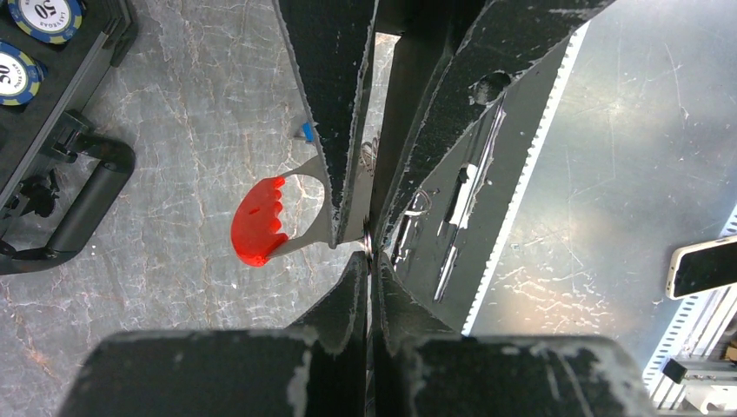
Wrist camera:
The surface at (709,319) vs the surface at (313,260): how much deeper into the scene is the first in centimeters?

17.9cm.

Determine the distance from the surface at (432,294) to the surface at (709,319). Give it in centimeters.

47.9cm.

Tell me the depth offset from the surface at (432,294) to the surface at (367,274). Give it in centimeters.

-33.4cm.

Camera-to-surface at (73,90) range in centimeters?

25.9cm.

